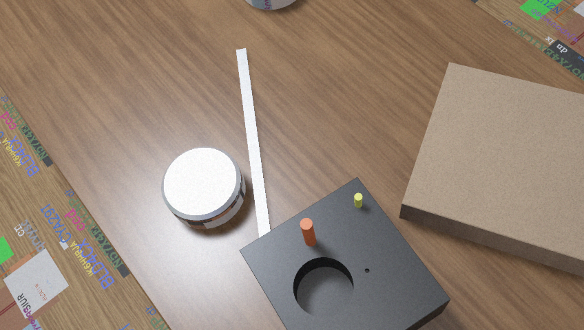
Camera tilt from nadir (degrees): 27 degrees
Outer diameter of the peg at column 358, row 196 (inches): 0.3 inches
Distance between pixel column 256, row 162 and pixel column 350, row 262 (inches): 6.8 inches
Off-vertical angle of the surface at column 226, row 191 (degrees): 90 degrees
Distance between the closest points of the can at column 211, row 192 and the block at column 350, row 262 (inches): 2.2 inches
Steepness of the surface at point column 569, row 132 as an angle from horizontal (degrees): 0 degrees
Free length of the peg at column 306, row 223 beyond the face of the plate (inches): 1.8 inches
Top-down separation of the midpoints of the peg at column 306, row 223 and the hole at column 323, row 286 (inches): 1.7 inches
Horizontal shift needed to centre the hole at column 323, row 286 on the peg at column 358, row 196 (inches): 3.3 inches
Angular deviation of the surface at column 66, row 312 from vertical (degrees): 90 degrees
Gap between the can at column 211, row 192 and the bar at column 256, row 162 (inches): 0.3 inches
